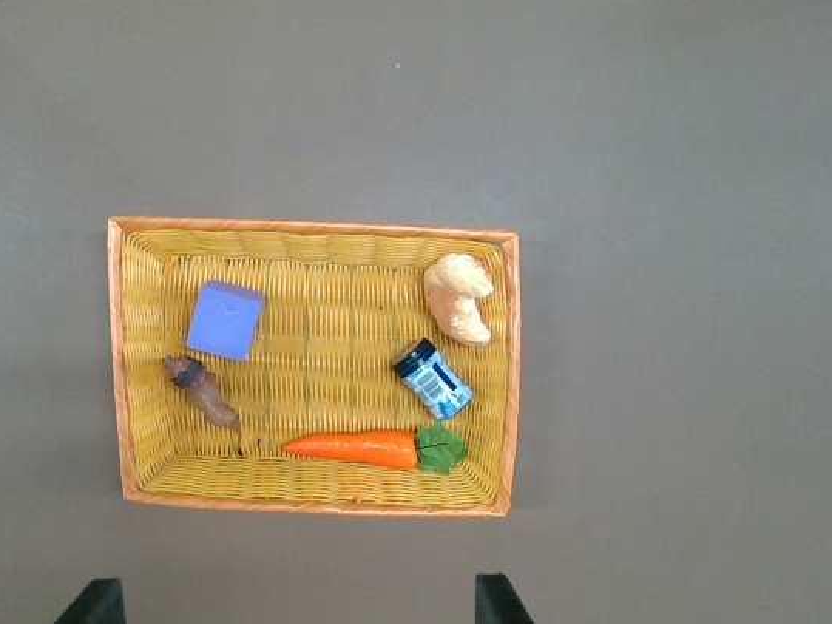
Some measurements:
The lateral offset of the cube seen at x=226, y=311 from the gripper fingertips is 9.7cm to the left.
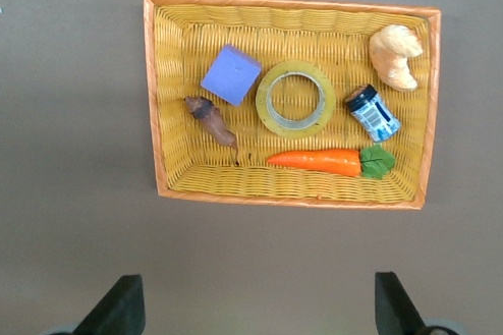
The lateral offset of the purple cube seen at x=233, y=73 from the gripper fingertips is 5.7cm to the left.
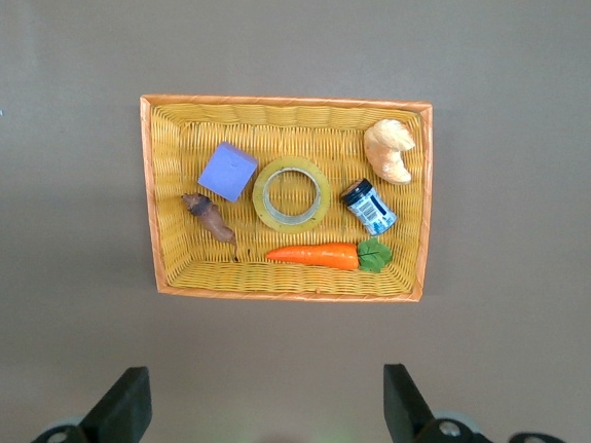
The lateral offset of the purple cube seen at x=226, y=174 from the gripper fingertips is 7.9cm to the left.
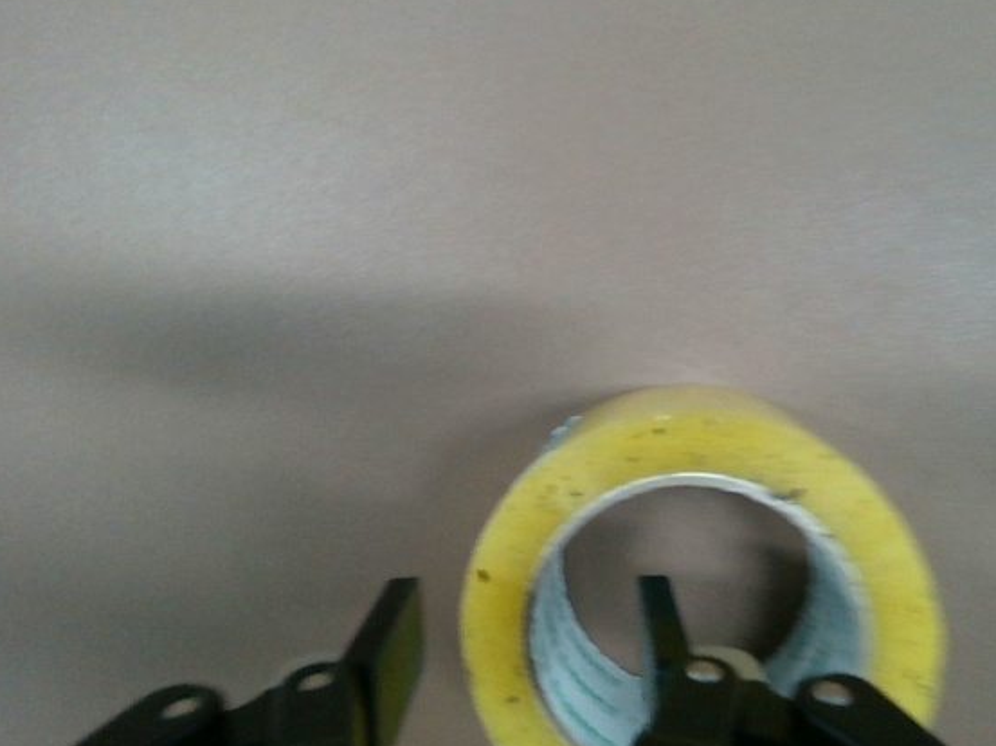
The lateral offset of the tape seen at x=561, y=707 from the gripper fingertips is 0.7cm to the right.
